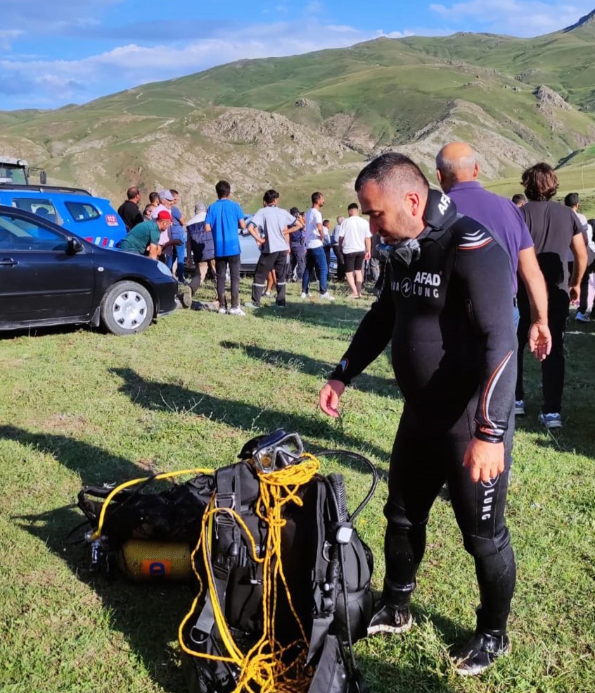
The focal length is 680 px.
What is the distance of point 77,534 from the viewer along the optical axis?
385 cm

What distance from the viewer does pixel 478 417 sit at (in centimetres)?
240

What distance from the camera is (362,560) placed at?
9.18 ft

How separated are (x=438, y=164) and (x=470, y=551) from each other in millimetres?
2487

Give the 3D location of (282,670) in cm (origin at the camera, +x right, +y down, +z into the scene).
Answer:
(-6, 128, 266)

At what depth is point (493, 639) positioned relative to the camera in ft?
9.49

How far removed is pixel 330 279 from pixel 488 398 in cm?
1621

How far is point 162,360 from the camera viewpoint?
775cm

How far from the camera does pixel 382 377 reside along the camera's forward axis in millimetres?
7711

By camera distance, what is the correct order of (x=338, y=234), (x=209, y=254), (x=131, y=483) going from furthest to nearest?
(x=338, y=234) > (x=209, y=254) > (x=131, y=483)

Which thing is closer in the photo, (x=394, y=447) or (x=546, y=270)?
(x=394, y=447)

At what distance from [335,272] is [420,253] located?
16.2 metres

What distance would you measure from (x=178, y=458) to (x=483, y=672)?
2.70 meters

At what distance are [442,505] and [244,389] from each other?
2803 millimetres

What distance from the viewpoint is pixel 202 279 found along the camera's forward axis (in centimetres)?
1340

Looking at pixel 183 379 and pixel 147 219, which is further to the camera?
pixel 147 219

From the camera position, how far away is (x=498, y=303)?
2.41 meters

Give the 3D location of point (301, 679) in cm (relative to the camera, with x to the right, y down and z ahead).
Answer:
(2, 130, 261)

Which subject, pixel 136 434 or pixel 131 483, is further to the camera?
pixel 136 434

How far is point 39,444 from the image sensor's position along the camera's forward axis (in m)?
5.13

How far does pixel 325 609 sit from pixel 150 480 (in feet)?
4.05

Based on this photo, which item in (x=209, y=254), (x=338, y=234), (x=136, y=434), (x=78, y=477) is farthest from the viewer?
(x=338, y=234)

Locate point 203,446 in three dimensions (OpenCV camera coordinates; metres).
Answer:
(-0.72, 0.76, 5.16)
